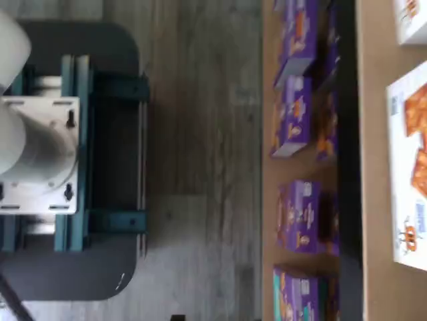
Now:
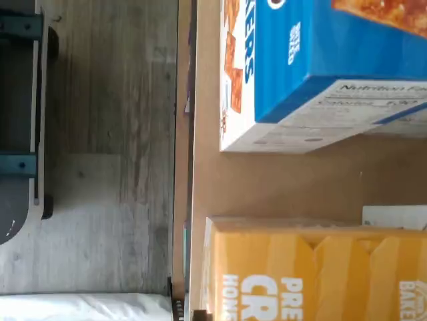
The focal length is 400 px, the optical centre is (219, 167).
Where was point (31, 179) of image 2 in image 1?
[139, 234]
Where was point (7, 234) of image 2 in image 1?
[117, 287]
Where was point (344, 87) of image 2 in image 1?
out of view
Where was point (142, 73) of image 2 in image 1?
[225, 115]
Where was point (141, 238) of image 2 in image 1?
[227, 279]
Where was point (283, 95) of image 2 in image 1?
out of view
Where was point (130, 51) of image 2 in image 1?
[214, 94]
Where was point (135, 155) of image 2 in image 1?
[219, 196]
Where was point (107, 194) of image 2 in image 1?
[194, 235]
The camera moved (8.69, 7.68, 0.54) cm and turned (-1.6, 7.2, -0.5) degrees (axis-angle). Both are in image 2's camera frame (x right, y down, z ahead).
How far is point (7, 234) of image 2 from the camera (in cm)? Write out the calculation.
Same point in image 1: (117, 287)
Lens distortion: small
Corrected for the turn = (117, 287) rotated by (1.6, -7.2, 0.5) degrees = (61, 278)
Shift in x = 61 − 7 = 54 px
Pixels from centre = 61 − 219 = -158 px
Depth = (focal length × move right − pixels from centre × move ahead) ÷ shift = (400 × 8.69 − (-158) × 0.54) ÷ 54 = (3476 − (-85.32)) ÷ 54 = 3561.32 ÷ 54 = 66.0 cm
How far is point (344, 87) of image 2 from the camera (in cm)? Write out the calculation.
Same point in image 1: out of view, so can't triangulate
Estimated depth ≈ 13.9 cm
